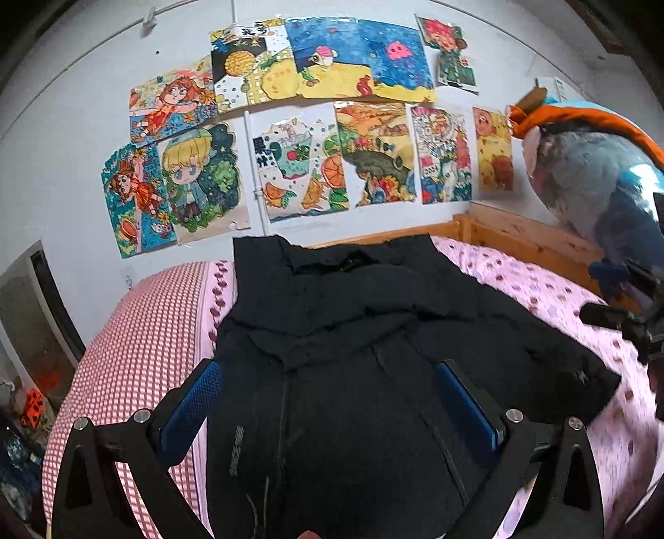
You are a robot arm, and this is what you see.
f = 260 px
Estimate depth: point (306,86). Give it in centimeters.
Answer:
~58.9 cm
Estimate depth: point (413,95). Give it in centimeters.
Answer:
~65.5 cm
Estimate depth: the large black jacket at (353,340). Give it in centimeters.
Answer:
~34.6 cm
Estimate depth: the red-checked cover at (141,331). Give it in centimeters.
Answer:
~29.9 cm
